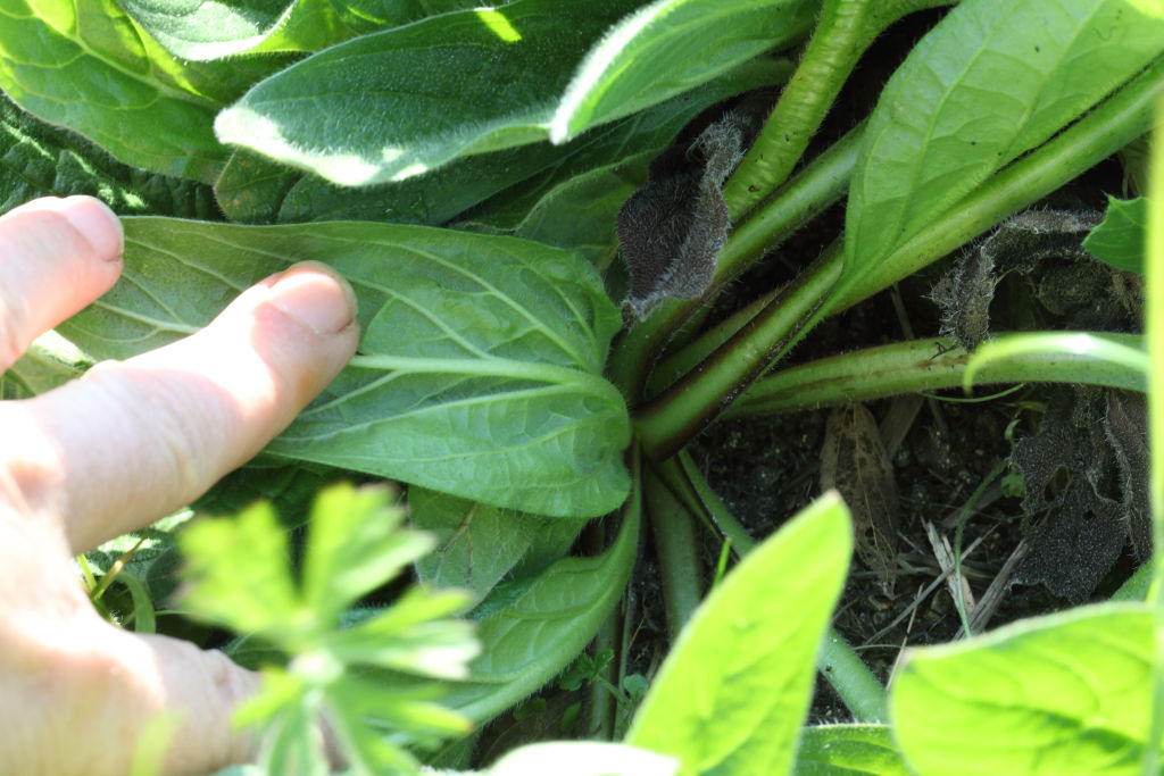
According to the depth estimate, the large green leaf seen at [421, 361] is 25.7 cm from the camera.
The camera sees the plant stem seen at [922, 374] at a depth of 29.3 cm.
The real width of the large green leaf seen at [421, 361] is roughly 3.9 cm.
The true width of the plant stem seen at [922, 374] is 0.8 cm.
